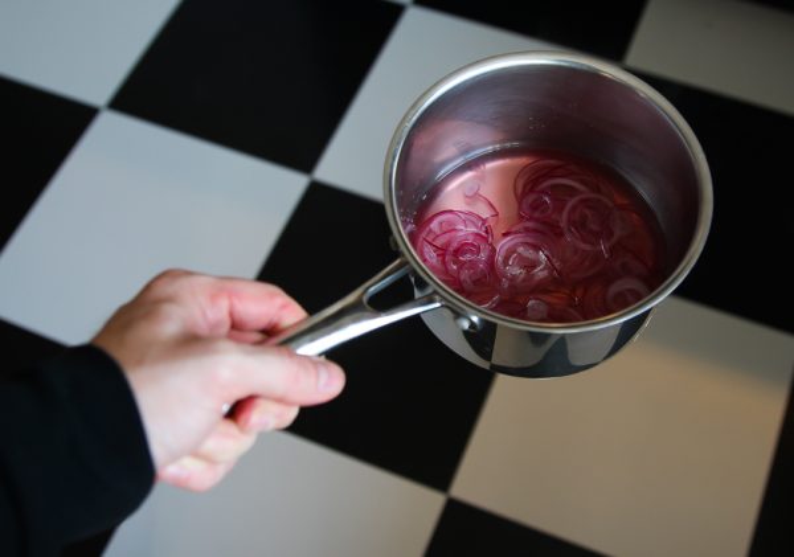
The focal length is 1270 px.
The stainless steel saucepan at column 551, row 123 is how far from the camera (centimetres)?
68.7

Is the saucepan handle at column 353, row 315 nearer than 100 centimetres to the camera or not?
yes

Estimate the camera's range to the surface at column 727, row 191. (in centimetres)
94.9

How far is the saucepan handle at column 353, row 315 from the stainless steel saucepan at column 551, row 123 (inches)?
6.7

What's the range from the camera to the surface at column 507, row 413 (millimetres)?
868

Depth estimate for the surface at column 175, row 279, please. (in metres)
0.636

